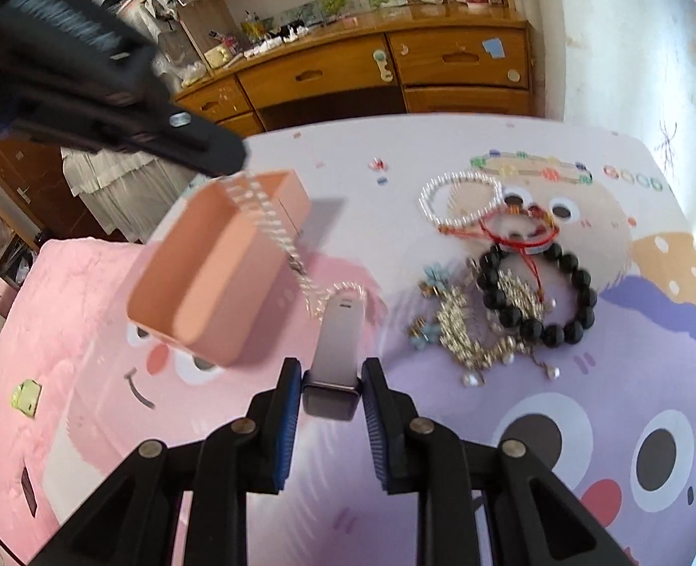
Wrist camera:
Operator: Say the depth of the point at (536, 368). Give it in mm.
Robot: The depth is 159 mm.
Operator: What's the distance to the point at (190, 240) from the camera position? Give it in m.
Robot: It's about 0.302 m away.
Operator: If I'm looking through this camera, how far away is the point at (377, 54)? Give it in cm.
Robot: 61.8 cm.
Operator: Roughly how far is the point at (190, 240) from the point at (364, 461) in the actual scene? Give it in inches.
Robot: It's about 10.8 in.
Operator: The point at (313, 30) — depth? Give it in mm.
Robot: It's roughly 736 mm from the lens.
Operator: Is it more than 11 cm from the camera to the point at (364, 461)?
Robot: yes
